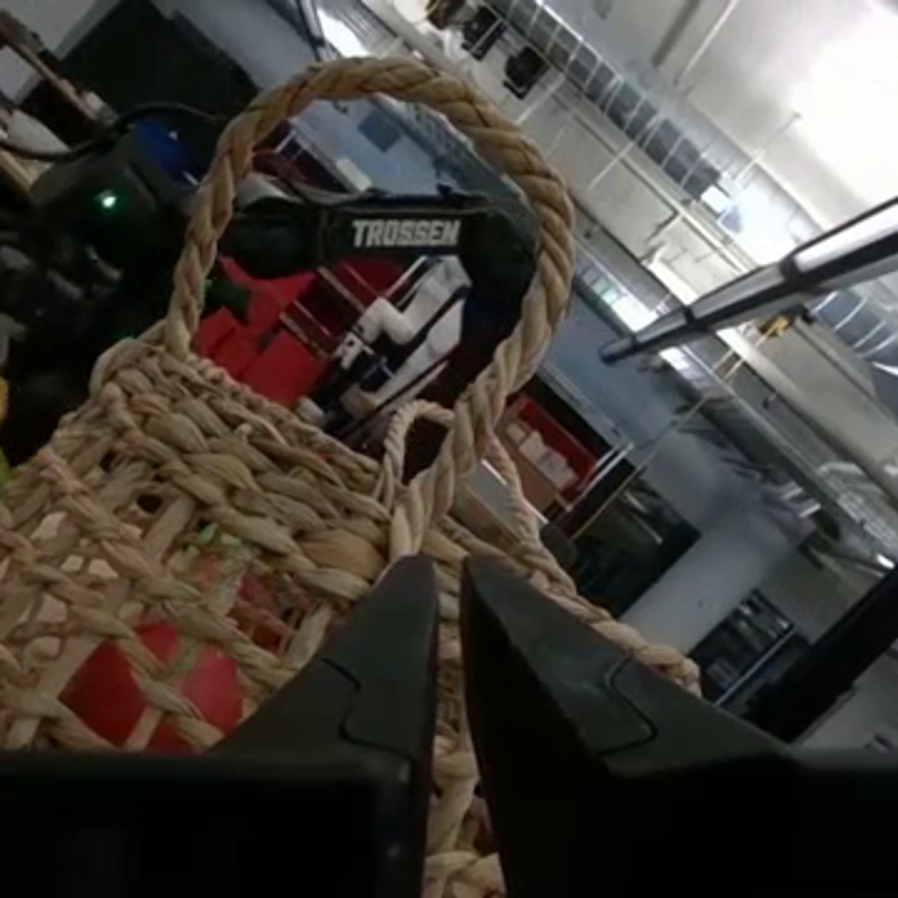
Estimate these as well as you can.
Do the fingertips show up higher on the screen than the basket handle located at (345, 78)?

No.

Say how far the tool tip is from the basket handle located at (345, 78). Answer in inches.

6.9 in from the fingertips.

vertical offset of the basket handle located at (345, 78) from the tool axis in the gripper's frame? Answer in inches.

Shift 3.1 in up.

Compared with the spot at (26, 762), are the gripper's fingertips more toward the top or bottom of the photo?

The gripper's fingertips are nearer the top of the photo than the spot at (26, 762).

